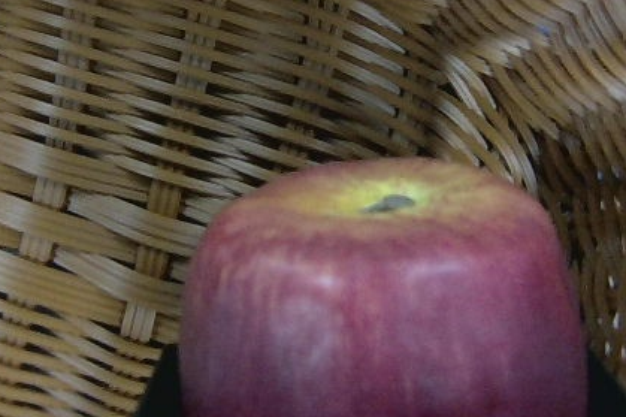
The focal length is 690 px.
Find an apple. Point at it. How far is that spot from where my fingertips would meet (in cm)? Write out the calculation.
Where the fingertips would meet: at (370, 368), depth ≈ 16.0 cm
Apple: at (381, 323), depth ≈ 11.2 cm
Forward = object depth − fingertip depth = 11.2 − 16.0 = -4.8 cm
Right of the fingertips ≈ -0.2 cm
Down from the fingertips ≈ -2.4 cm
Distance = √(forward² + right² + down²) = √((-4.8)² + (-0.2)² + (-2.4)²) = 5.4 cm
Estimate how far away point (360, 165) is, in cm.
15.2
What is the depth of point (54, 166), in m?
0.191
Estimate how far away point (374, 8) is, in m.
0.186
